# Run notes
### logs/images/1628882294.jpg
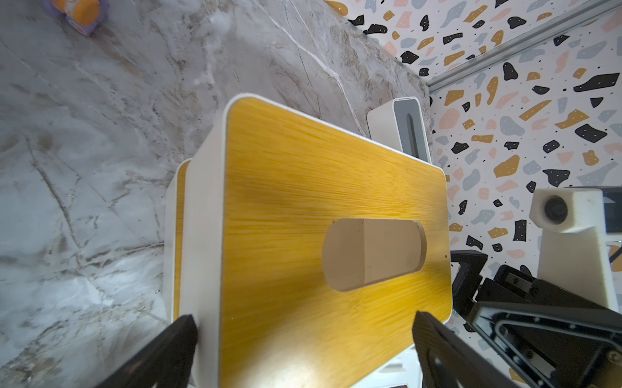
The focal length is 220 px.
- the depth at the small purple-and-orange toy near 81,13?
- Around 0.174 m.
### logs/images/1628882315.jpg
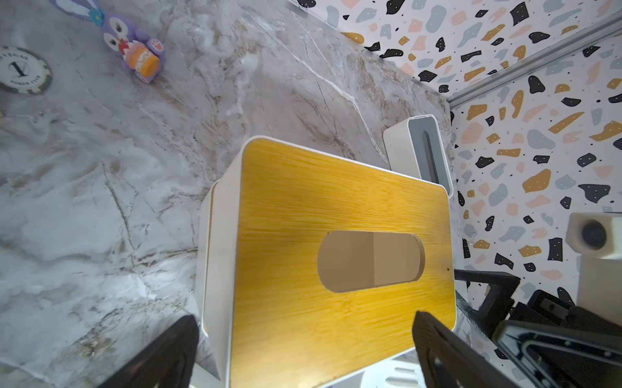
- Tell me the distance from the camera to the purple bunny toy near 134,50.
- 0.220 m, roughly.
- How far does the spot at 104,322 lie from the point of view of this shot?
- About 0.213 m.
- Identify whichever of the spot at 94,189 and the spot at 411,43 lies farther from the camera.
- Looks like the spot at 411,43.
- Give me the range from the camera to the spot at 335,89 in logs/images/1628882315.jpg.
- Its depth is about 0.415 m.
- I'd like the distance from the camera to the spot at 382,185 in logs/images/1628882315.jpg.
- 0.165 m.
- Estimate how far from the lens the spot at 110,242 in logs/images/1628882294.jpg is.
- 0.198 m.
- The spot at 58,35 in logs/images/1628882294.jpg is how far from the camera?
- The camera is 0.186 m from the spot at 58,35 in logs/images/1628882294.jpg.
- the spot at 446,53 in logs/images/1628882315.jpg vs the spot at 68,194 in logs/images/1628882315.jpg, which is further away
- The spot at 446,53 in logs/images/1628882315.jpg, I'd say.
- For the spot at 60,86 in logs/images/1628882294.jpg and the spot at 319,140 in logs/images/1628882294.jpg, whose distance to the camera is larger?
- Looks like the spot at 60,86 in logs/images/1628882294.jpg.
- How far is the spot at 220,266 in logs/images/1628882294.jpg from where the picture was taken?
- Roughly 0.077 m.
